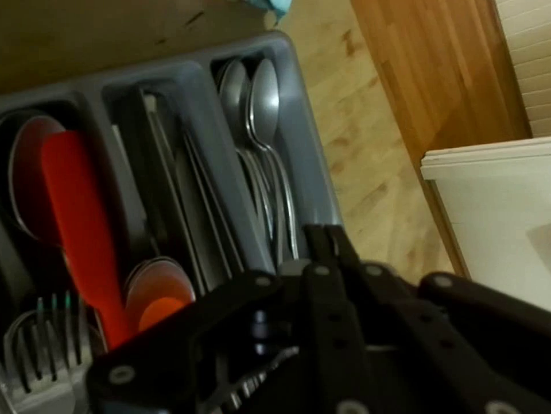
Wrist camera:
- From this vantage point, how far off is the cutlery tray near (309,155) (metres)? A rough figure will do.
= 0.29
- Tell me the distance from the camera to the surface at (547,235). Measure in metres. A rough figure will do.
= 1.67
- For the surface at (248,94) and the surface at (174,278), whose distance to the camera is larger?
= surface at (248,94)
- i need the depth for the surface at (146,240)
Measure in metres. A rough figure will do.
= 0.23
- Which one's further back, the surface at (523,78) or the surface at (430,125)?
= surface at (523,78)
